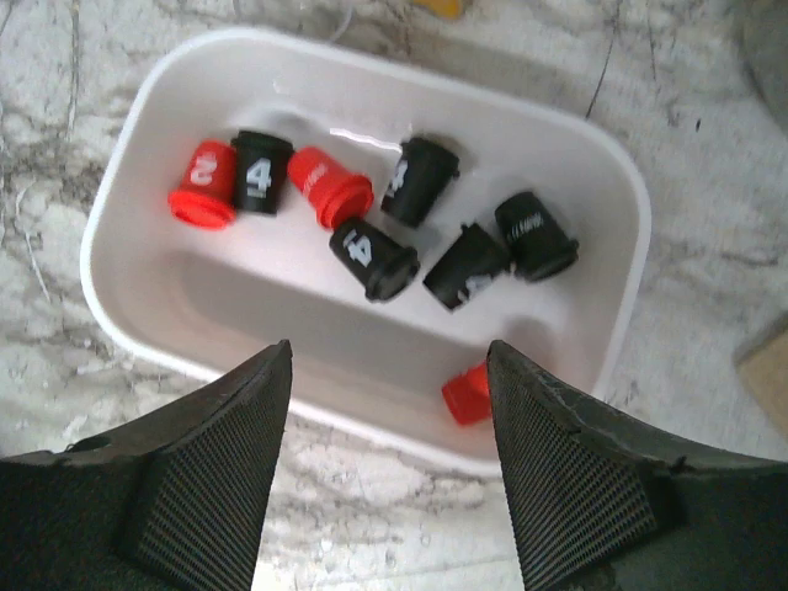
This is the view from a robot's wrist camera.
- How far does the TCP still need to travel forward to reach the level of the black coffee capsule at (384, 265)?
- ~0.09 metres
